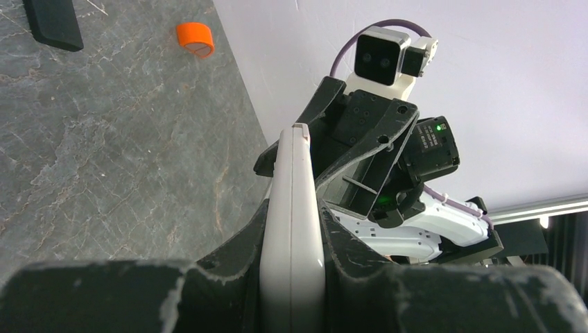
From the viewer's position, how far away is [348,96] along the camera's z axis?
0.269 metres

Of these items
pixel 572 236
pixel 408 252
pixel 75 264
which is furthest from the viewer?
pixel 572 236

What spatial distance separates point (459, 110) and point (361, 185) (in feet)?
1.921

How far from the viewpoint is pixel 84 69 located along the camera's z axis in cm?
28.8

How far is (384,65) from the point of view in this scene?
0.872 ft

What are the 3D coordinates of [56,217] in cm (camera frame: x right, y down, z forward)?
(-19.1, 3.9, 23.4)

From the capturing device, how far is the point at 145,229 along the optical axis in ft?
1.038

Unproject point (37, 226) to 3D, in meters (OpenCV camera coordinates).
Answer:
(-0.193, 0.044, 0.219)

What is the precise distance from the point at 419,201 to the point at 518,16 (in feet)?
1.649

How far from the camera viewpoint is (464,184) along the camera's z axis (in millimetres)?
781

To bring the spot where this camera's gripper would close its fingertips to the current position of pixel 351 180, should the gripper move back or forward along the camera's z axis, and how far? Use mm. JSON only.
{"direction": "forward", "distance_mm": 87}

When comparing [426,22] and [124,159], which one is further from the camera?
[426,22]

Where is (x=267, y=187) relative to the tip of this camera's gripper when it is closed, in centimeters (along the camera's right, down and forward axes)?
(-6.8, 2.8, 53.8)

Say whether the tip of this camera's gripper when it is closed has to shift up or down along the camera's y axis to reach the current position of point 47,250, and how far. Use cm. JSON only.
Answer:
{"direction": "down", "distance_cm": 4.4}

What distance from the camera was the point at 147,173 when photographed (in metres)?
0.338

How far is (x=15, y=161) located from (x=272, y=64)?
56.1 cm

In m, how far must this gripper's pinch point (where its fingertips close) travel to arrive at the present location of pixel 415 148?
0.209

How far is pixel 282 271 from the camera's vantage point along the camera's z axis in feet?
0.217

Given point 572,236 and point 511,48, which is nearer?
point 511,48

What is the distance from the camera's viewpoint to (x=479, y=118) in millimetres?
706

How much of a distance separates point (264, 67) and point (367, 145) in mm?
548

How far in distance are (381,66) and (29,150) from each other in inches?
11.52

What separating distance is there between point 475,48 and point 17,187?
0.774 meters

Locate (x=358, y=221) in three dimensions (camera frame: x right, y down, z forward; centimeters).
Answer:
(10.4, 9.5, 52.4)

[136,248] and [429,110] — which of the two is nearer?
[136,248]

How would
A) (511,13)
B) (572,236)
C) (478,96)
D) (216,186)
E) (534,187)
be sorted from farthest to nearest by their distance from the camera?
(572,236), (534,187), (478,96), (511,13), (216,186)

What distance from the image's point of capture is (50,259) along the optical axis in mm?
223
